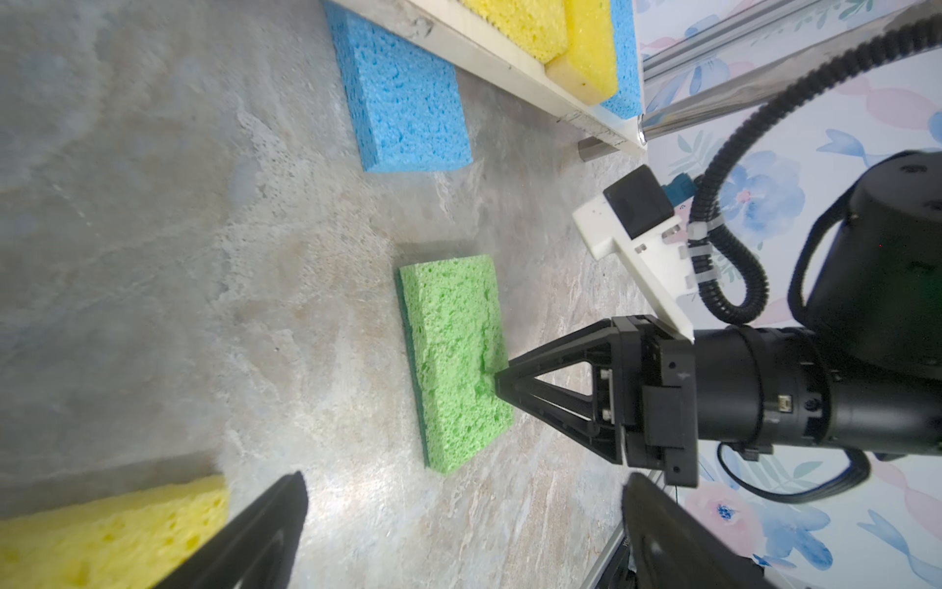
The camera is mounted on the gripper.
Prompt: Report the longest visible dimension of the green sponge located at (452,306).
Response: 114 mm

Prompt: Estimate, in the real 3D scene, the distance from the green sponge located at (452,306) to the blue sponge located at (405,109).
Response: 107 mm

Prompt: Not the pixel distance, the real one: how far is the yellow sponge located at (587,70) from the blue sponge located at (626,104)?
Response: 99 mm

